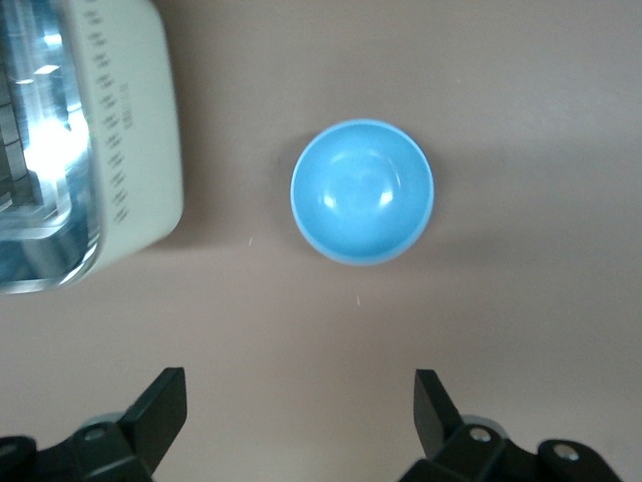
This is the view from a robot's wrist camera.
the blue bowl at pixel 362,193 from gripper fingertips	268 mm
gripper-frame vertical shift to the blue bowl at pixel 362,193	up by 95 mm
